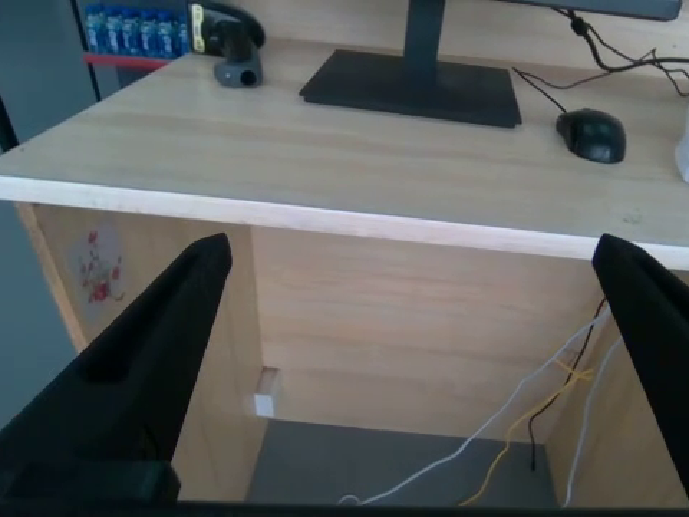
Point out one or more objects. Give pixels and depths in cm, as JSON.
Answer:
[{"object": "monitor", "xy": [411, 72], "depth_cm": 54.2}, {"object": "scanner", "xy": [233, 42], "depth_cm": 53.9}, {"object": "mouse", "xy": [593, 135], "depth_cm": 41.3}, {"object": "tabletop", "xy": [282, 158], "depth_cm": 37.2}]

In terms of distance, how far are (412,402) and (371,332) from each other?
10.34 inches

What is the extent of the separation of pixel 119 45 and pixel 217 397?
56.70 inches

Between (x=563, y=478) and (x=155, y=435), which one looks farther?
(x=563, y=478)

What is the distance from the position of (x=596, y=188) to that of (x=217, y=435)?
0.81 metres

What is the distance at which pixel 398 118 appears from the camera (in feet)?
1.53

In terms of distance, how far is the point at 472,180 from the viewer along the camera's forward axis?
0.36m

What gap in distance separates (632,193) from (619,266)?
0.994 ft

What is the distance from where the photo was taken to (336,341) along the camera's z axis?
1.06 meters

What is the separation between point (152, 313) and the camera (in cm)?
9.9

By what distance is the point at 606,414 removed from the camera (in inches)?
34.74

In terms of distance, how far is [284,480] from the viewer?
44.87 inches

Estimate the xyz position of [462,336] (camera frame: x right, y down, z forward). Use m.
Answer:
(0.261, 0.172, 1.003)

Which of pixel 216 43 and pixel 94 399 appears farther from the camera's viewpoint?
pixel 216 43

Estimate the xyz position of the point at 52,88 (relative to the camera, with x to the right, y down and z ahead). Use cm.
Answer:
(-134.6, -78.8, 227.7)

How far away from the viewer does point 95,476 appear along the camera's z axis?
0.07m

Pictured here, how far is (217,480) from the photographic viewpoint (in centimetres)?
93.3

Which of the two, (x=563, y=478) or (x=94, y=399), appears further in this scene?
(x=563, y=478)
